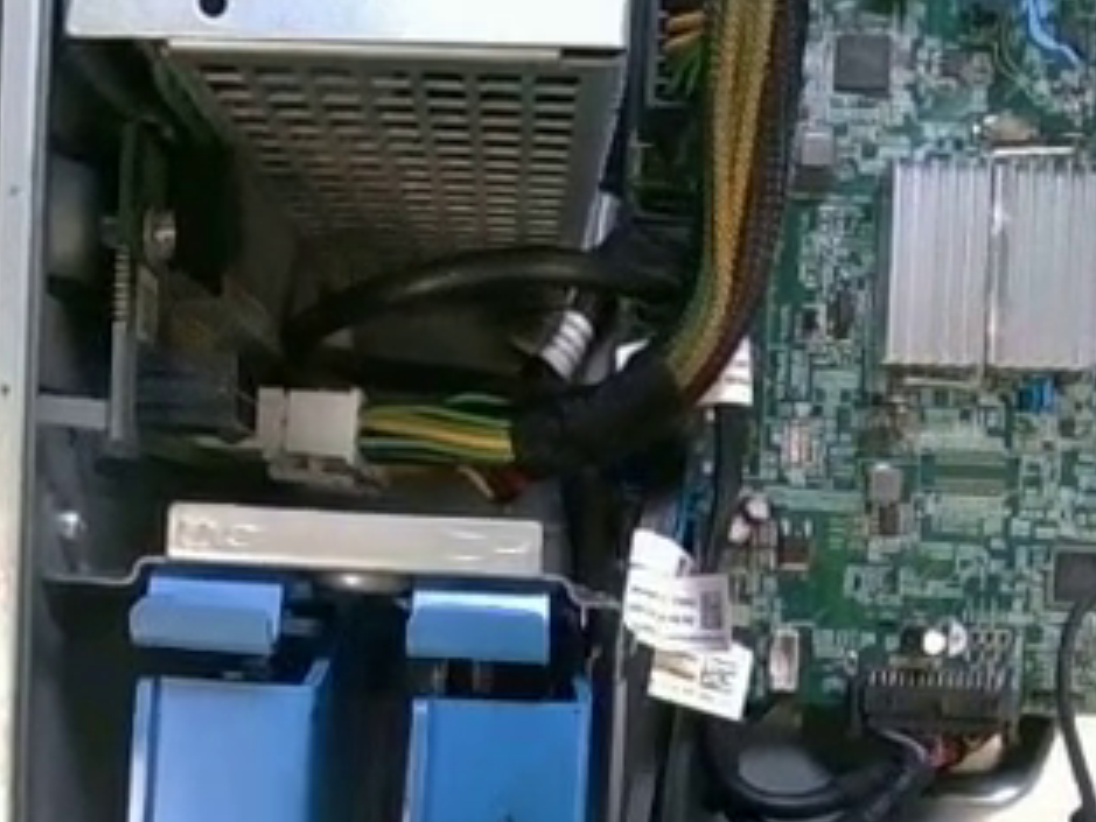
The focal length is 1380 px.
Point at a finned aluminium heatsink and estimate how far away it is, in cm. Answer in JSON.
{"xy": [996, 243], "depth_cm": 28.5}
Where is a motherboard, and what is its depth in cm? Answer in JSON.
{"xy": [1055, 341], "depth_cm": 28.4}
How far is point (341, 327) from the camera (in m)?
0.23
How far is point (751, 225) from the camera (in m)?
0.22
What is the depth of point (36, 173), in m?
0.15
